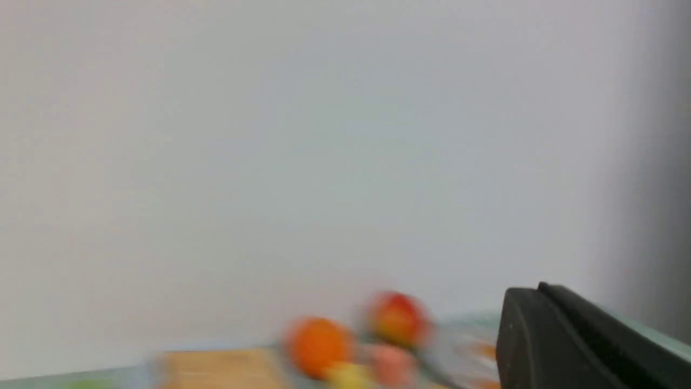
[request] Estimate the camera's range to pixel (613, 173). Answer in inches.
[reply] 28.6 inches
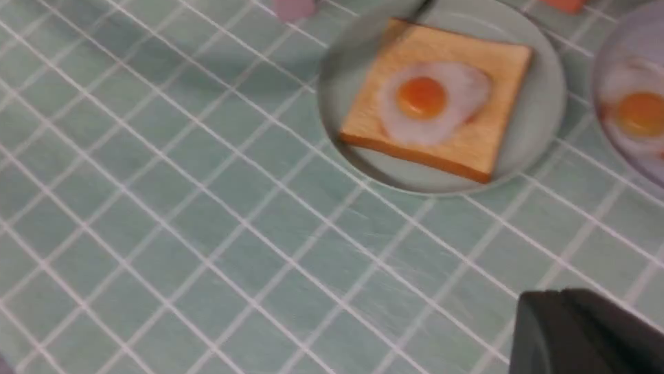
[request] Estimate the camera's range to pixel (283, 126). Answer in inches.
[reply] 20.4 inches
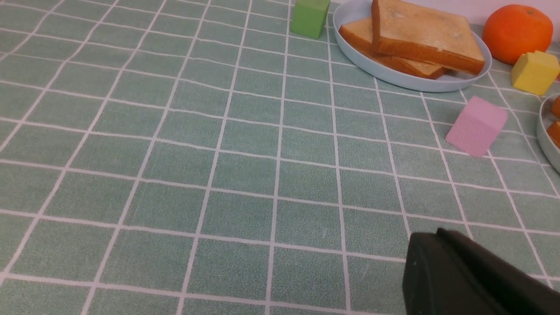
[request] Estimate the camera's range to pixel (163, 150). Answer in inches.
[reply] 11.2 inches
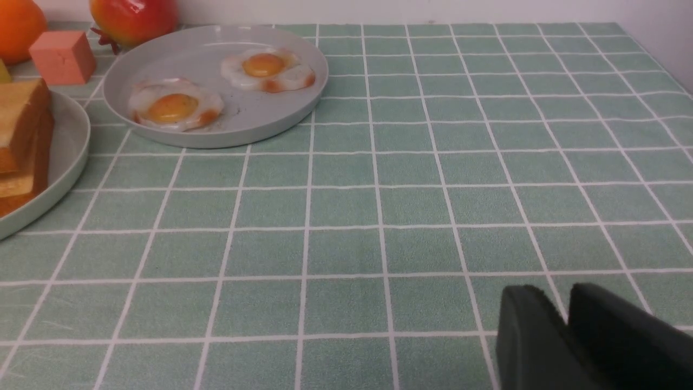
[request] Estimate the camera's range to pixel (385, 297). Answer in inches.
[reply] 10.9 inches
